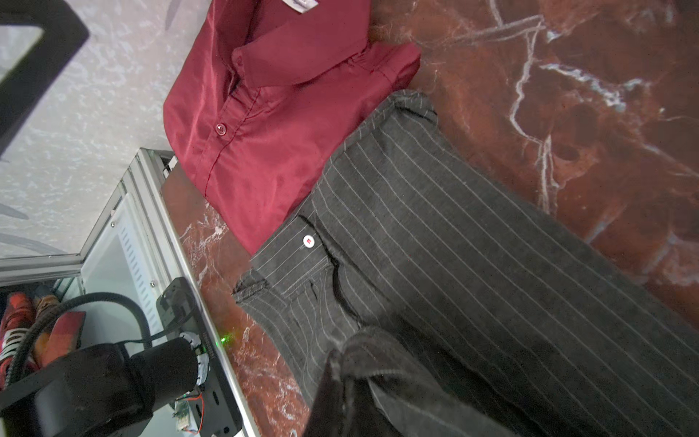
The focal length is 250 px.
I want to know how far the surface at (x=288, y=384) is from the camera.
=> The surface at (x=288, y=384) sits about 10.4 inches away.
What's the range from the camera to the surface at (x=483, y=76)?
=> Roughly 7.4 inches.
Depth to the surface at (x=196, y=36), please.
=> The camera is 13.0 inches from the surface at (x=196, y=36).
